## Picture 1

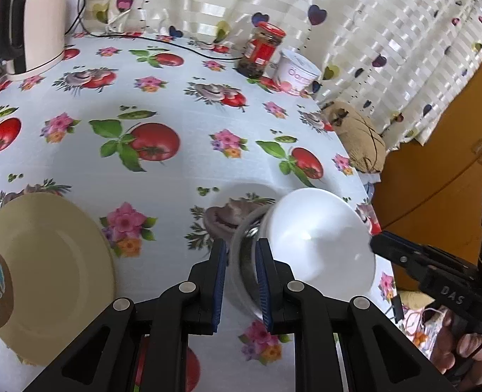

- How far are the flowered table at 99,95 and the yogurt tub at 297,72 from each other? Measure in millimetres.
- Roughly 409 millimetres
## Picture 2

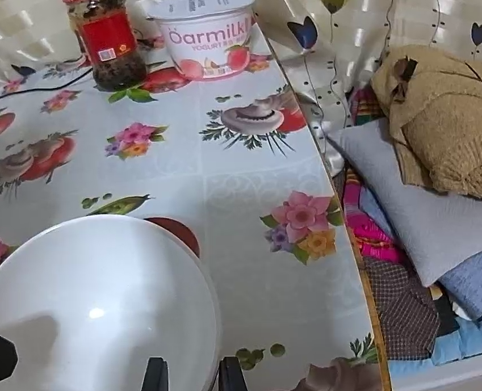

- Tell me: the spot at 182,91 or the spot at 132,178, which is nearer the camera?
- The spot at 132,178
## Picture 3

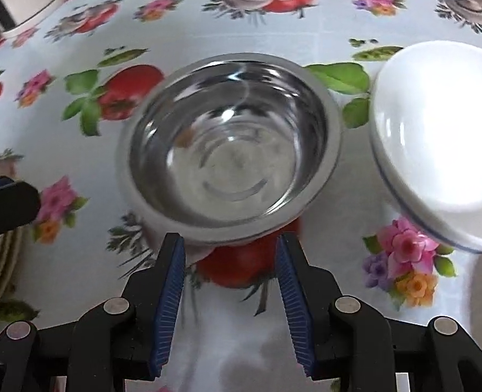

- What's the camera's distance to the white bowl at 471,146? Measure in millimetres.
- Roughly 148 millimetres
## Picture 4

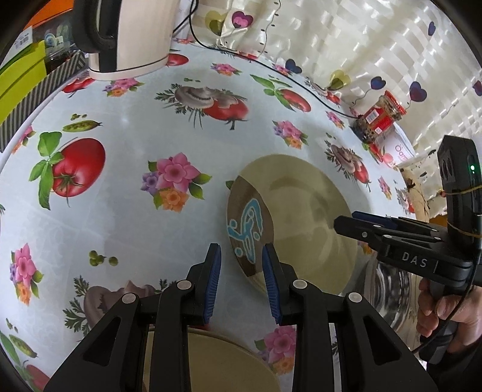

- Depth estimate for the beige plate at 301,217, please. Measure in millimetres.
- Roughly 172 millimetres
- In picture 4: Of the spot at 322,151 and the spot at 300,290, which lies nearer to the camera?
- The spot at 300,290
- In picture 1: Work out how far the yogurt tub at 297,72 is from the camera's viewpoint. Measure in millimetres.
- Roughly 429 millimetres
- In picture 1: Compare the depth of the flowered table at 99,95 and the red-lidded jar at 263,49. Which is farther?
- The red-lidded jar
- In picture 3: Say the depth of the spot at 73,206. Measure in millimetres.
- Roughly 225 millimetres
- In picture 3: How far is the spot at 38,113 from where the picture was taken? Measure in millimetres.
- Roughly 286 millimetres
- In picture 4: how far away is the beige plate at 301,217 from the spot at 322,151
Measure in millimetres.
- Roughly 132 millimetres
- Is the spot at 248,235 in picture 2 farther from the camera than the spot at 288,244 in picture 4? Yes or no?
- Yes
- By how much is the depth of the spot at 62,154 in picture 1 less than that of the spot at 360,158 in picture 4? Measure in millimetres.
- 109 millimetres
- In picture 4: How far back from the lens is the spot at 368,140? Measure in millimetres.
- Roughly 331 millimetres
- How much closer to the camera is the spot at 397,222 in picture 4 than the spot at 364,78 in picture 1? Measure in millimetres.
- 485 millimetres
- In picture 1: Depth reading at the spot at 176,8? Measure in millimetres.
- Roughly 354 millimetres
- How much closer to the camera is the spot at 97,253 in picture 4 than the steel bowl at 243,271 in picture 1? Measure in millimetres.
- 67 millimetres
